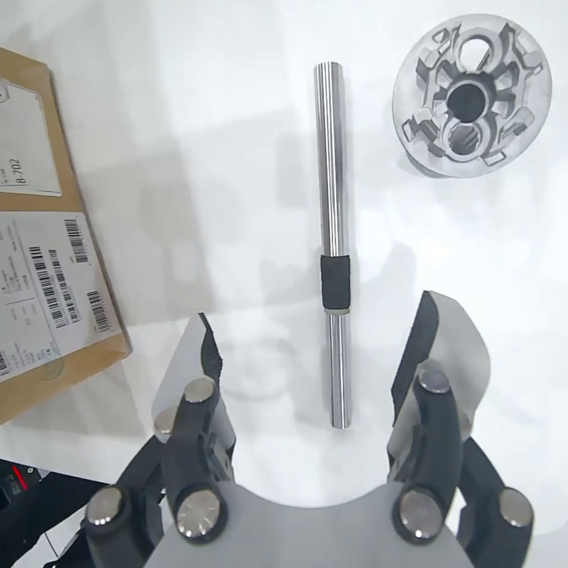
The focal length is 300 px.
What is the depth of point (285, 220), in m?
0.20
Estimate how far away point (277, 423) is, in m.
0.25
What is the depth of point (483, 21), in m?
0.10
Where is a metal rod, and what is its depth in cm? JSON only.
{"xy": [333, 217], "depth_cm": 17.8}
